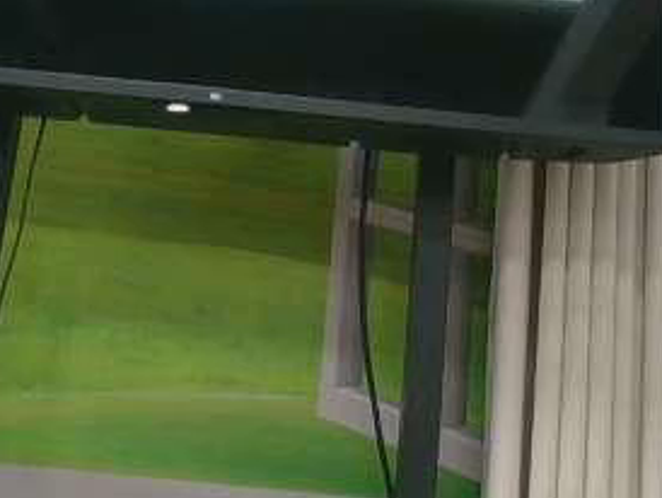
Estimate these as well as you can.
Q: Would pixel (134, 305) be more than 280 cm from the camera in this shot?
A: No.
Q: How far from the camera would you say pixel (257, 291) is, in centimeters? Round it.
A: 120 cm.
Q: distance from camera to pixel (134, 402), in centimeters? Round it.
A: 114 cm.
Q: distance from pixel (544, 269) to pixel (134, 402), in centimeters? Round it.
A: 52 cm.
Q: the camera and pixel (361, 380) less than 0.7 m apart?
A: No.
